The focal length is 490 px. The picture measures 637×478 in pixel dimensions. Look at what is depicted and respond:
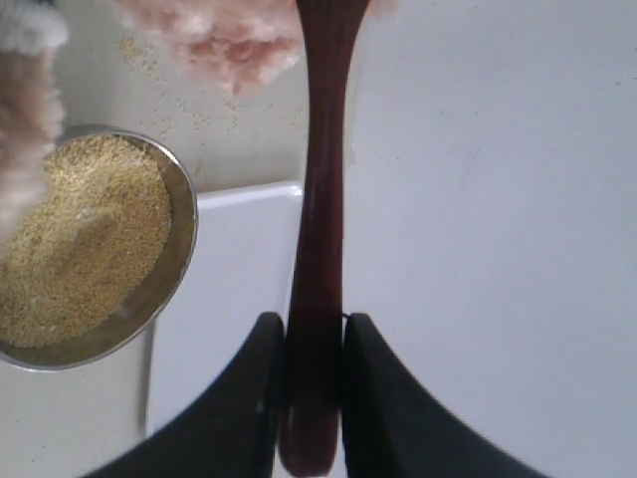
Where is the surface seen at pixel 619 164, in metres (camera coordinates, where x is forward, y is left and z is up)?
(0.460, -0.281, 0.050)

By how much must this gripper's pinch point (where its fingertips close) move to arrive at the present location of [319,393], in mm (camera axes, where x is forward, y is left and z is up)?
(-15, -1, -5)

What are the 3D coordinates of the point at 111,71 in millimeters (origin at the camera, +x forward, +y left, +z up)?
(315, 130, 94)

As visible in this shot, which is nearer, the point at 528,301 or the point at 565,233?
the point at 565,233

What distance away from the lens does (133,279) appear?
32.7 centimetres

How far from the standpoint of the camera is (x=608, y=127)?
457 mm

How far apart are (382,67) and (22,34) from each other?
19.85 inches

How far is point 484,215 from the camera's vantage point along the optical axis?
547mm

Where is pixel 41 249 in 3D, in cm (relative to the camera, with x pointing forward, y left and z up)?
(26.5, 14.7, -1.7)

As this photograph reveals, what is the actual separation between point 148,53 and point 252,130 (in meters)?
0.13

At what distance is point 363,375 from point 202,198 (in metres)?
0.34

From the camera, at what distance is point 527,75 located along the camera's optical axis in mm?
485

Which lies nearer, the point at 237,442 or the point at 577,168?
the point at 237,442

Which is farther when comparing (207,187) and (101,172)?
(207,187)

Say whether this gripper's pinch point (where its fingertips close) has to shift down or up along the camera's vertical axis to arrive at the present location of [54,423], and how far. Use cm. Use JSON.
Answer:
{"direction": "down", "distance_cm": 11.7}

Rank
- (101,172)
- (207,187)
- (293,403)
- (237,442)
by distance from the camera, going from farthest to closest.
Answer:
1. (207,187)
2. (101,172)
3. (293,403)
4. (237,442)

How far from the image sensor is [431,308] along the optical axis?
616mm

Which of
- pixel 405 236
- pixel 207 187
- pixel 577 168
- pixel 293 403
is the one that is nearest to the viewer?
pixel 293 403

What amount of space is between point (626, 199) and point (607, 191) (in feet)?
0.06

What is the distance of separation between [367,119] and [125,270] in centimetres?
36.7

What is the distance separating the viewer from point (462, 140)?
0.54m

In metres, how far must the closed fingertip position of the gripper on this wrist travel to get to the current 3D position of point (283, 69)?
0.12

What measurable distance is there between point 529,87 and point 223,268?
0.35 meters

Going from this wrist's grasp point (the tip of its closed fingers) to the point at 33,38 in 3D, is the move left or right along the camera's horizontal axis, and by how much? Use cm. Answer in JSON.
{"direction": "left", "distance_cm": 6.1}

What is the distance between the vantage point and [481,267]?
0.56m

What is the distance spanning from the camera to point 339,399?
107mm

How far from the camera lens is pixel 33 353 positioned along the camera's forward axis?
0.27 metres
